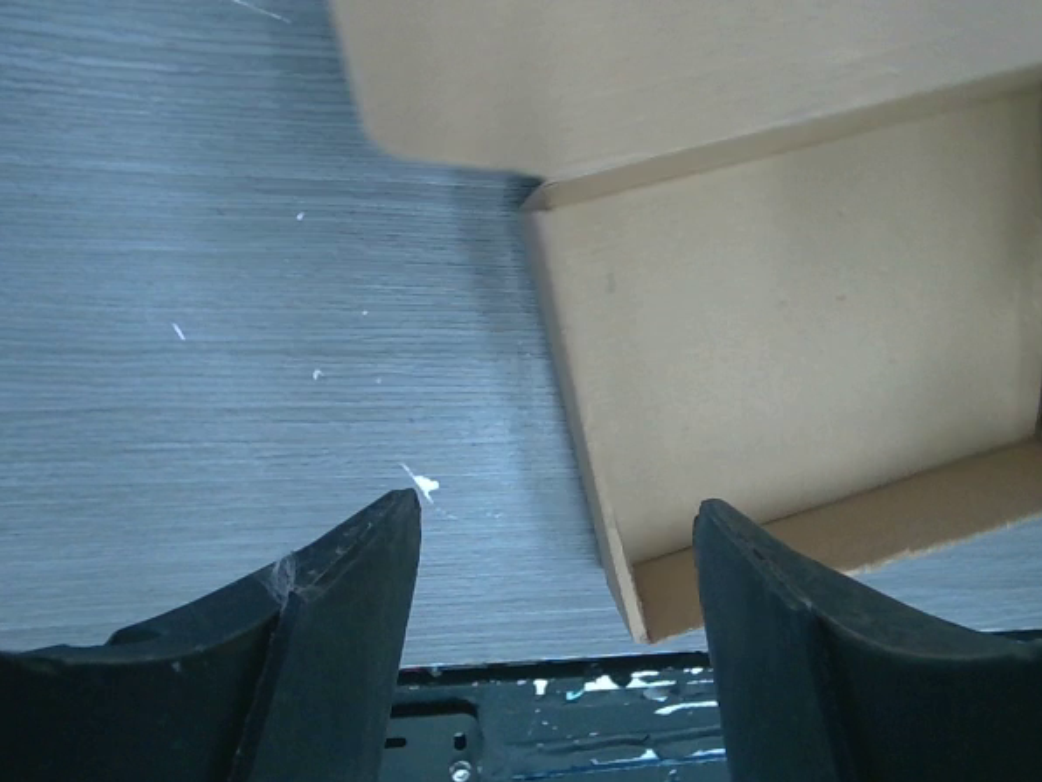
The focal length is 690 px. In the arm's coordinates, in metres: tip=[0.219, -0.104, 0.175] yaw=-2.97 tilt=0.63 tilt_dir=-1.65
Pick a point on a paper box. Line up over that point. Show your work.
Paper box: at (822, 226)
Spot straight below the gripper: (487, 361)
Error right in the image ~ 0.155 m
Error up in the image ~ 0.061 m
Image right, in the arm's axes = (cos(yaw), sin(yaw)) = (cos(-2.97), sin(-2.97)) = (-0.985, -0.171)
Image up, in the arm's axes = (-sin(yaw), cos(yaw)) = (0.171, -0.985)
Move = error right * image right + error up * image up = 0.155 * (-0.985, -0.171) + 0.061 * (0.171, -0.985) = (-0.142, -0.087) m
Goal = tip + move = (0.219, -0.104) + (-0.142, -0.087) = (0.077, -0.191) m
Distance to move = sqrt((-0.142)**2 + (-0.087)**2) = 0.167 m
Lined up before moving (within 0.02 m)? 0.167 >= 0.02, so no
